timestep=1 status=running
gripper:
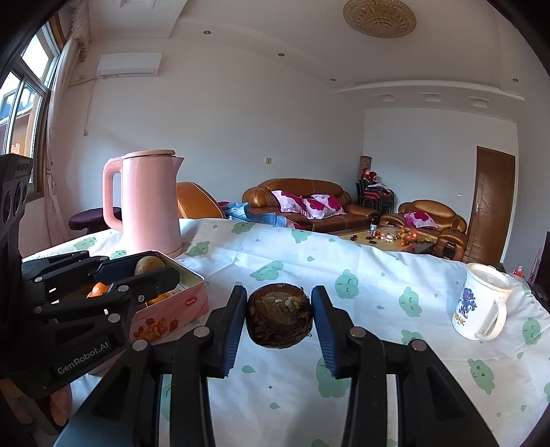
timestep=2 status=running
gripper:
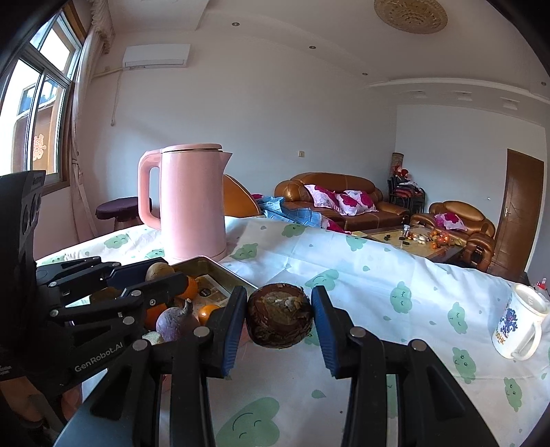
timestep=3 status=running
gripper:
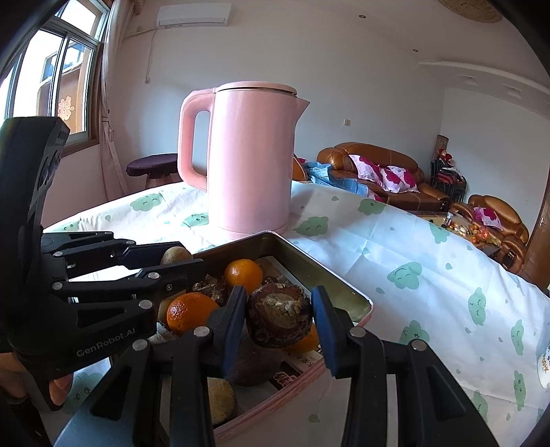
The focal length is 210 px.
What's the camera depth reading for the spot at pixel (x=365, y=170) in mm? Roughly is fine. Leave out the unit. 2149
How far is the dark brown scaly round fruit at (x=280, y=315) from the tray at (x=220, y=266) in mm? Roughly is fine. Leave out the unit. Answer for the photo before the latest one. 214
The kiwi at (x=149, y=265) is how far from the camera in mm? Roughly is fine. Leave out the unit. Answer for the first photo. 133
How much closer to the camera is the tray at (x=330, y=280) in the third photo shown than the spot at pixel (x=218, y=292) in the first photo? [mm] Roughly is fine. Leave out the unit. 121
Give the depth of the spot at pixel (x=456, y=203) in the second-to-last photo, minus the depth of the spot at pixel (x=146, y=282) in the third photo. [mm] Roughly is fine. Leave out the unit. 2539
